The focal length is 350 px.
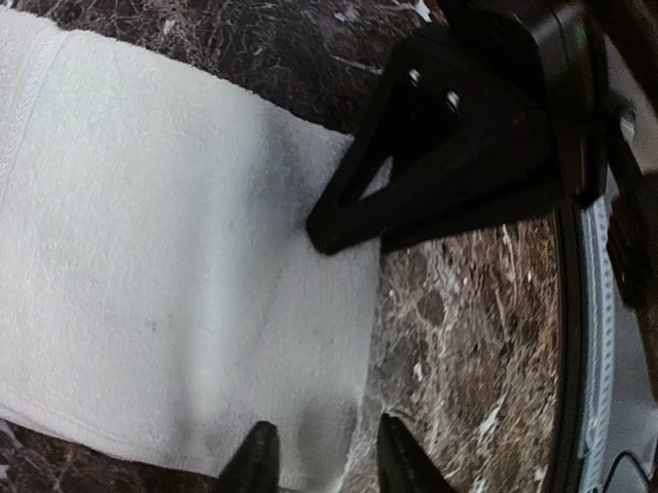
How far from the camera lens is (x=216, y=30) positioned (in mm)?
126

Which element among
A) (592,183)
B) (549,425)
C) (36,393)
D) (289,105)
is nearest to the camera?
(36,393)

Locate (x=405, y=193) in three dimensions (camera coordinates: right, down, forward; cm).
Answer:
(2.3, -1.5, 9.3)

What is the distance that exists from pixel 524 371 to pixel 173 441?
191mm

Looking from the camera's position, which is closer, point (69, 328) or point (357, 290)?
point (69, 328)

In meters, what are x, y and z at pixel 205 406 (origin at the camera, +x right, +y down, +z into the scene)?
(-0.035, 0.048, 0.095)

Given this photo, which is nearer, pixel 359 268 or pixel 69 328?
pixel 69 328

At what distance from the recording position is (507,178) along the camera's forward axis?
0.082 metres

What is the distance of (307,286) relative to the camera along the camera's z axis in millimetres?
122

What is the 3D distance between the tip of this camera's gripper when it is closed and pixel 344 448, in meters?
0.039

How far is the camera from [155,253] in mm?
94

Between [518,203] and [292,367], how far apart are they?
0.295 ft

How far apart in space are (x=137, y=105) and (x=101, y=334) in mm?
71

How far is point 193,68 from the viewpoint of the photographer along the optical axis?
0.372 feet

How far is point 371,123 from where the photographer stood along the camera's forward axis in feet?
0.367

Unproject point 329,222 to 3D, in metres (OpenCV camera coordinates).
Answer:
(0.003, -0.008, 0.113)

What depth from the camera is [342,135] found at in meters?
0.142

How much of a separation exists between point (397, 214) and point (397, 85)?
0.045m

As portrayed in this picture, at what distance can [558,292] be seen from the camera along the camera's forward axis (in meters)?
0.208

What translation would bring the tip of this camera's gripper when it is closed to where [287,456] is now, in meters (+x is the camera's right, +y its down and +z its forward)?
(-0.014, 0.019, 0.016)

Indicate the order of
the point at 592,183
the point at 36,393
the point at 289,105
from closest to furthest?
the point at 36,393 < the point at 592,183 < the point at 289,105

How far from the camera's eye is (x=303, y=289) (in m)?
0.121

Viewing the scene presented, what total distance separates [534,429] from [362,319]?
0.160 m

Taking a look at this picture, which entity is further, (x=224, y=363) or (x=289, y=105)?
(x=289, y=105)

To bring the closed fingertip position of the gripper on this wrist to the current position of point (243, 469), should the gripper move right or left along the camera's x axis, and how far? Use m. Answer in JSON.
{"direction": "left", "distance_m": 0.019}

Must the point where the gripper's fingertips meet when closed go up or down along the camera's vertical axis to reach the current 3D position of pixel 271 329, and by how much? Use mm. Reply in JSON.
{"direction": "up", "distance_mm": 28}

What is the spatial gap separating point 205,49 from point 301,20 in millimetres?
53
